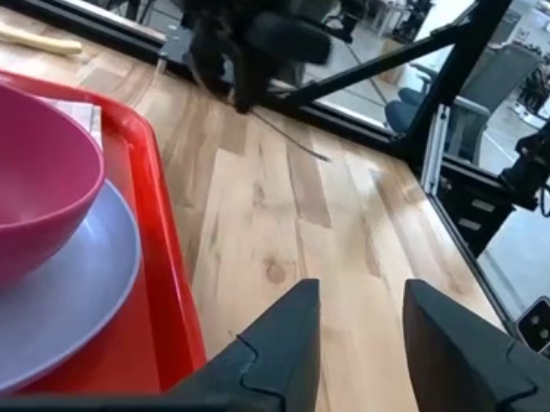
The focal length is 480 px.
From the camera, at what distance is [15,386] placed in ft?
0.679

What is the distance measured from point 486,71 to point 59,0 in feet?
7.116

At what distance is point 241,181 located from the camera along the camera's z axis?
51.8cm

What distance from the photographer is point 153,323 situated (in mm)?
302

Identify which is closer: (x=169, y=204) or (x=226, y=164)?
(x=169, y=204)

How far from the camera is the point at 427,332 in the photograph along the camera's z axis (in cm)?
8.3

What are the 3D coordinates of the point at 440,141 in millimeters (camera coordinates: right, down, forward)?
(271, -106, 758)

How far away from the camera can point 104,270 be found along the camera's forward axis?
0.299 meters

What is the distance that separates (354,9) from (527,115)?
3.918 m

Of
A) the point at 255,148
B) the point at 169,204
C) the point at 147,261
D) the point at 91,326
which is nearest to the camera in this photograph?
the point at 91,326

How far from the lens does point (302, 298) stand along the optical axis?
94 mm

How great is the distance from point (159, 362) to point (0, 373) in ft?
0.256

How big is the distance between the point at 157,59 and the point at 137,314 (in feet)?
1.662

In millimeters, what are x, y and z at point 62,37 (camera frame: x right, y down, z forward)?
(-281, -224, 671)

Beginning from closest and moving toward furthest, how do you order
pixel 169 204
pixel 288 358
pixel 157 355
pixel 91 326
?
pixel 288 358 → pixel 91 326 → pixel 157 355 → pixel 169 204

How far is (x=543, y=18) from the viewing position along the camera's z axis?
437.8 cm

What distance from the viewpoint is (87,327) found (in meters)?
0.253

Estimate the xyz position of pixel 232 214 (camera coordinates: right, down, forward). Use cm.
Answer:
(-3.9, 0.9, 45.3)

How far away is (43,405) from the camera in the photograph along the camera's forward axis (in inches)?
1.39

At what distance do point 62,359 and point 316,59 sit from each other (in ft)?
0.950

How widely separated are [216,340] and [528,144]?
74.9cm

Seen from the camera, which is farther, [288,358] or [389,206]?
[389,206]

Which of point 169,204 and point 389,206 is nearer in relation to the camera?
point 169,204
